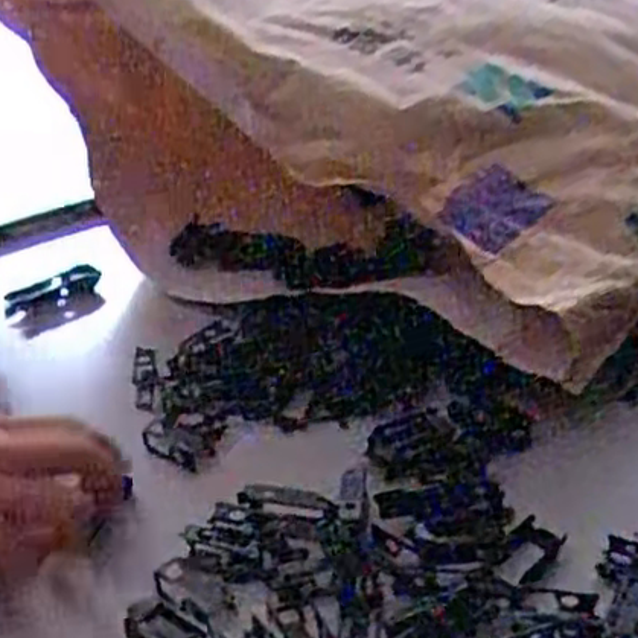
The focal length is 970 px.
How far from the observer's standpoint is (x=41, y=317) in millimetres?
666

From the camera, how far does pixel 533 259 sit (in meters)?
0.585

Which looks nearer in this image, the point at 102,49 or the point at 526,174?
the point at 526,174

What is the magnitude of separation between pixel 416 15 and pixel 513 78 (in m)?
0.109

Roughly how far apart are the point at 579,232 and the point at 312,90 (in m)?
0.202

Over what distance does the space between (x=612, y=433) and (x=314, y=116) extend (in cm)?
28.8

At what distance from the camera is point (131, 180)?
0.743 m

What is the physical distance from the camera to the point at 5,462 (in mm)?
432

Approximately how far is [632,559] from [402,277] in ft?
0.747

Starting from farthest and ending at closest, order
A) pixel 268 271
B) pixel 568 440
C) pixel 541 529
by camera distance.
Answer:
pixel 268 271 → pixel 568 440 → pixel 541 529

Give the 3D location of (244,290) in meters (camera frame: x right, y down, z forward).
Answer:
(-0.054, -0.021, 0.703)

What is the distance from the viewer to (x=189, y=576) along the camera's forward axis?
44.7 centimetres

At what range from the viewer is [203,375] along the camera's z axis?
23.31 inches

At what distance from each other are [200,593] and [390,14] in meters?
0.491

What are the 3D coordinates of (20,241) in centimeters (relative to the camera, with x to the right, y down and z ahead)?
(-23.2, -6.0, 75.3)

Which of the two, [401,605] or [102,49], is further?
[102,49]

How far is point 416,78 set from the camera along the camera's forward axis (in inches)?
27.17

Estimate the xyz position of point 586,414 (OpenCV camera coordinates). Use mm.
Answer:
(152, 55, 549)

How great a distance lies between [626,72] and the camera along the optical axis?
2.352 ft

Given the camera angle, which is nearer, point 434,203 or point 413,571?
point 413,571

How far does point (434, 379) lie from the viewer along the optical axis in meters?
0.569

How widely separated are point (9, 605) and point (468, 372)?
0.283 m

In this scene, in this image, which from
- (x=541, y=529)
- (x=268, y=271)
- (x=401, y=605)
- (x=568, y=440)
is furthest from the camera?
(x=268, y=271)
